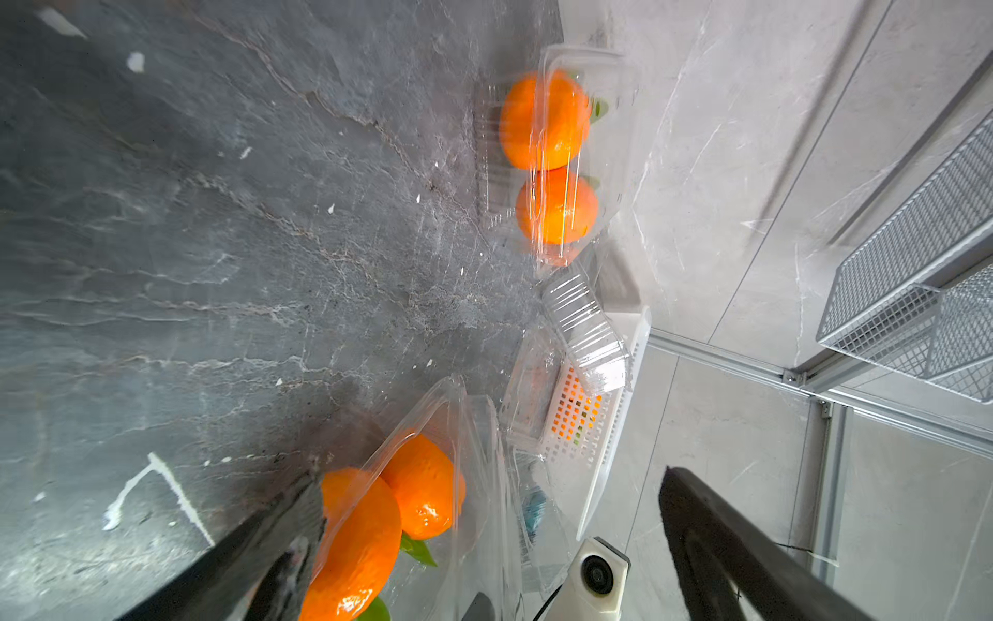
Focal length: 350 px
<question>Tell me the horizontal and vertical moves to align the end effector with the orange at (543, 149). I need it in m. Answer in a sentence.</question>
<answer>Translate 0.029 m right and 0.067 m up.</answer>
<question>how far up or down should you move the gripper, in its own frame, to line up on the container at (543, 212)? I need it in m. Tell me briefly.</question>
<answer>0.027 m up.</answer>
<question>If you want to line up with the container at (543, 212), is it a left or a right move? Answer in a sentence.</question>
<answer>The answer is right.</answer>
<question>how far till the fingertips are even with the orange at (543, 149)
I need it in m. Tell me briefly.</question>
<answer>About 0.164 m, forward only.</answer>
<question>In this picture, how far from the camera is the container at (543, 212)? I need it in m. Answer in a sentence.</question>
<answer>That's 0.246 m.</answer>
